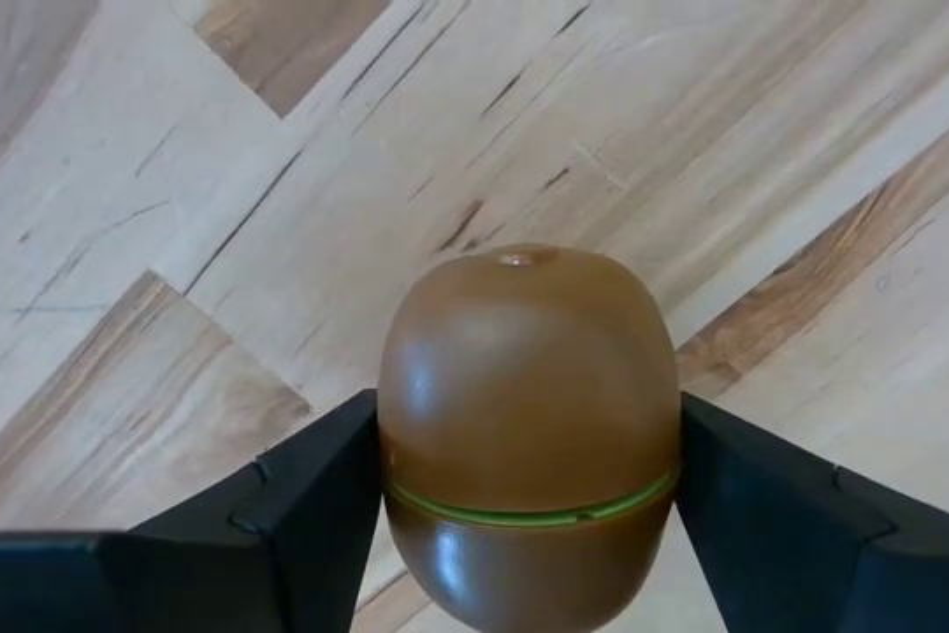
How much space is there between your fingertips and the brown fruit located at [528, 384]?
About 3.4 cm

